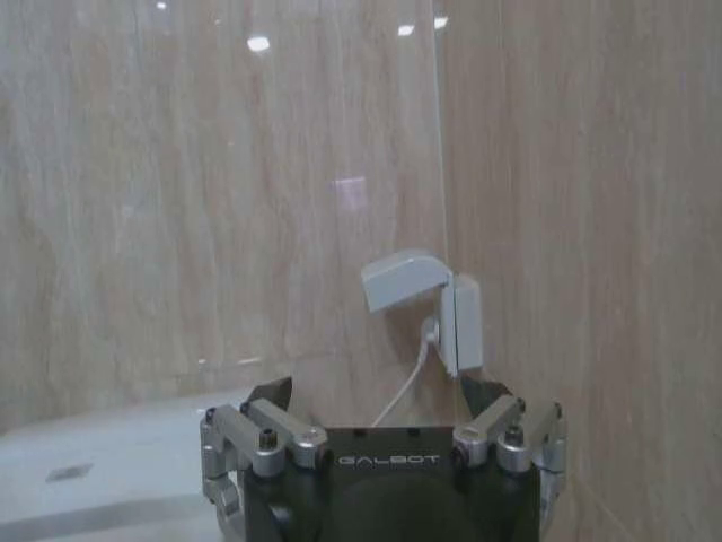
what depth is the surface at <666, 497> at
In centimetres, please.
20.1 centimeters

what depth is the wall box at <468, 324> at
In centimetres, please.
47.6 centimeters

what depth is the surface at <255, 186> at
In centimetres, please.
60.1 centimeters

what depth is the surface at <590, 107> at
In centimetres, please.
24.1 centimeters

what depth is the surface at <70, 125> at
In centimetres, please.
58.6 centimeters

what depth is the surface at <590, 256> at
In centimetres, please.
25.1 centimeters

